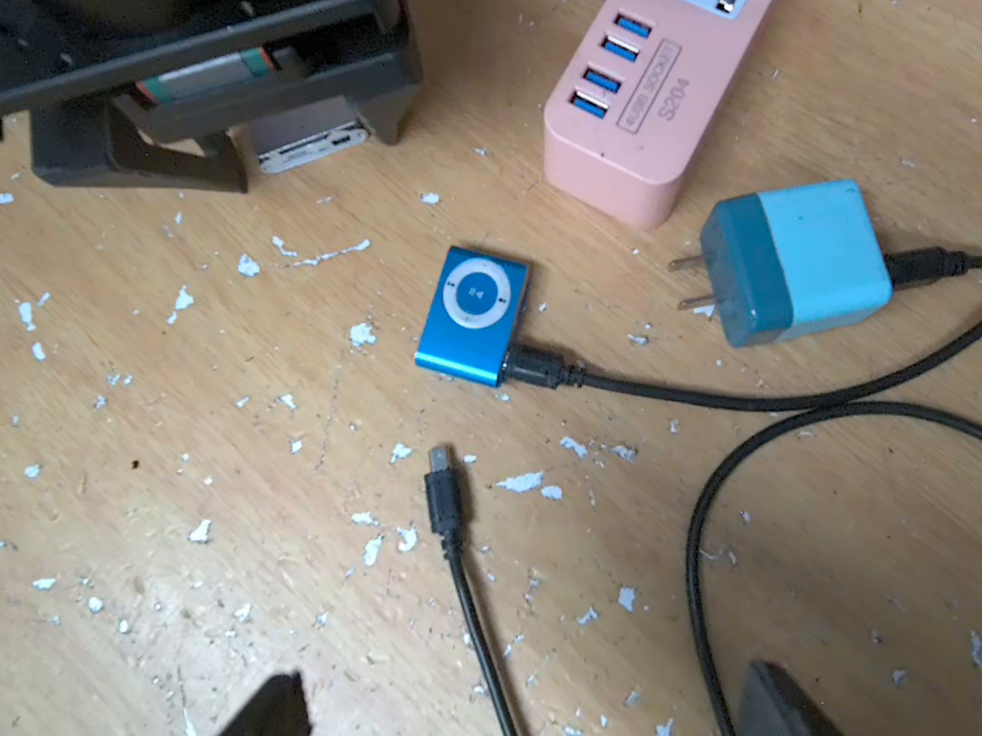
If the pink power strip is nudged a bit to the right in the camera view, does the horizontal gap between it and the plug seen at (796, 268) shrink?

Yes.

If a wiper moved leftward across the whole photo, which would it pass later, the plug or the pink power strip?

The pink power strip.

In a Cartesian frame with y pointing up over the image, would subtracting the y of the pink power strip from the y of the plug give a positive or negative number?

Negative.

